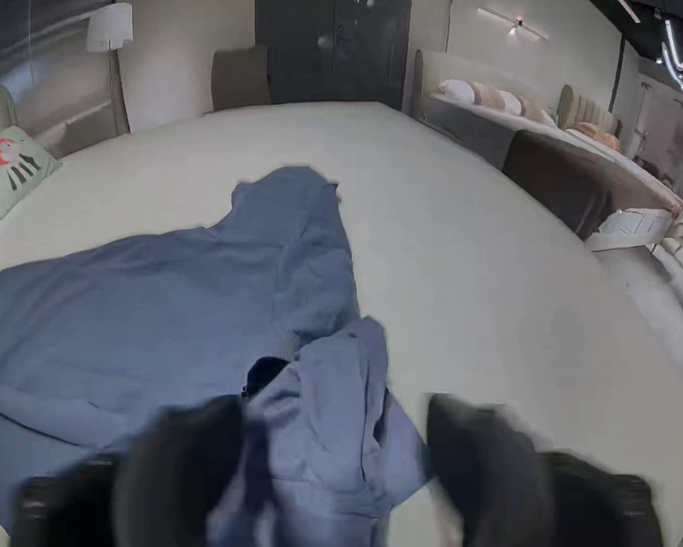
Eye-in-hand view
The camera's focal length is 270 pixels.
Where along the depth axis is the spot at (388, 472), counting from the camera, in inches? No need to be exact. Around 4 inches.
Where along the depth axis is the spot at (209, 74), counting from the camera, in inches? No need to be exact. Around 72 inches.
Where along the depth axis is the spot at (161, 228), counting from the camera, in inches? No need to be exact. Around 11 inches.
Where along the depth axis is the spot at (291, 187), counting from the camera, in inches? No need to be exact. Around 13 inches.
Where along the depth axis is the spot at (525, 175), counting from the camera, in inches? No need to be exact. Around 49 inches.
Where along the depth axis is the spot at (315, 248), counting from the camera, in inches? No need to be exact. Around 10 inches.
